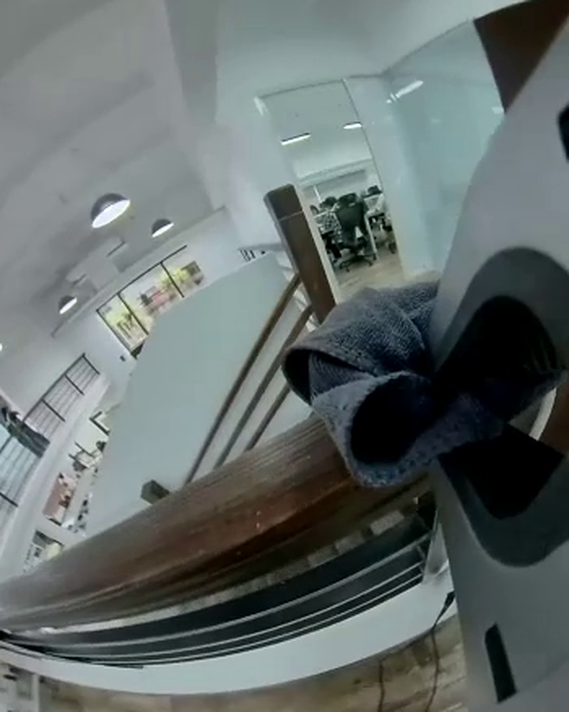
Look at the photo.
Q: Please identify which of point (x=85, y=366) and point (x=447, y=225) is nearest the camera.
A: Point (x=447, y=225)
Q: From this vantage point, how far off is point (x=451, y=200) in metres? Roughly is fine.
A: 2.0 m
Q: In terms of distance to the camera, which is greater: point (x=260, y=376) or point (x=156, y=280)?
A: Point (x=156, y=280)
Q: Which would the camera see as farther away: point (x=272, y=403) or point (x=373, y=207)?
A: Point (x=373, y=207)
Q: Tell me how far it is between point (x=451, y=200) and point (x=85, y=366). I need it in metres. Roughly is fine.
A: 8.9 m
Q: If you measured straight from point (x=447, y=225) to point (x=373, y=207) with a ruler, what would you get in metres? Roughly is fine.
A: 1.9 m
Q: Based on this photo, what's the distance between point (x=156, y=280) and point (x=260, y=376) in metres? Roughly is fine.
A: 6.3 m
